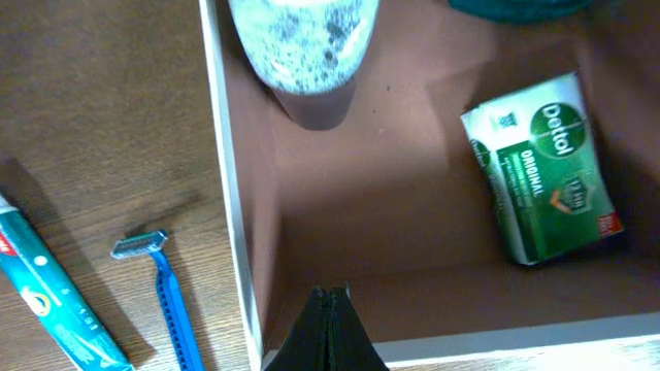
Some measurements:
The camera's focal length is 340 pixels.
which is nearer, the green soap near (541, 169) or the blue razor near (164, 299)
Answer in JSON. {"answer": "green soap"}
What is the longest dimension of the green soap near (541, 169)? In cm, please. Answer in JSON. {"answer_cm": 9}
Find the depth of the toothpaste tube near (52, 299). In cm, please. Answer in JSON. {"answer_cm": 19}
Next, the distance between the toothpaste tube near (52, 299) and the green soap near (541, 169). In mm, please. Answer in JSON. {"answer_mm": 282}
